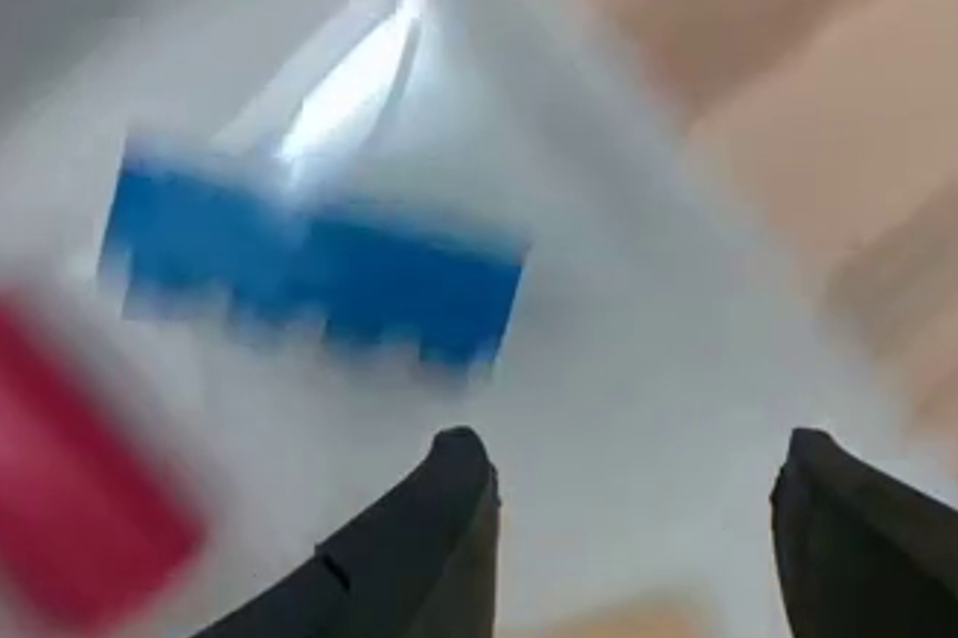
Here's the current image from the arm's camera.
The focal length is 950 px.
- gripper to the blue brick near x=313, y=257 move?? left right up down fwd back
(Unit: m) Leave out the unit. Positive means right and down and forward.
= [-0.05, -0.01, 0.05]
